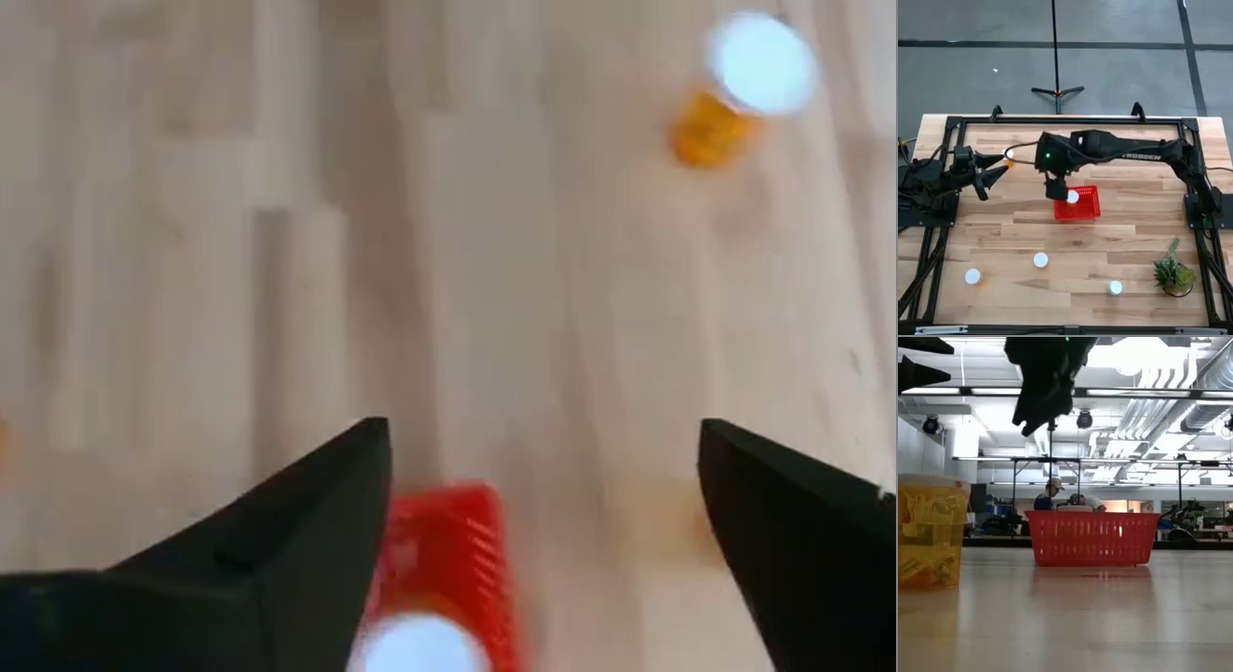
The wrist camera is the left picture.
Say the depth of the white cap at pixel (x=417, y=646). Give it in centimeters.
Maybe 20.5 cm.
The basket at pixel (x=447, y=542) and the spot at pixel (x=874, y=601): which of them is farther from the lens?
The basket at pixel (x=447, y=542) is farther.
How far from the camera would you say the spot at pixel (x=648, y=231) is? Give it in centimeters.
About 30.0 cm from the camera.
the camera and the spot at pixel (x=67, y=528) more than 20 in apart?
No
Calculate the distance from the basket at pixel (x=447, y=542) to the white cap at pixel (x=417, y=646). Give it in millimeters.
They're about 43 mm apart.
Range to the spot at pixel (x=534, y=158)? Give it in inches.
I'd estimate 12.1 in.
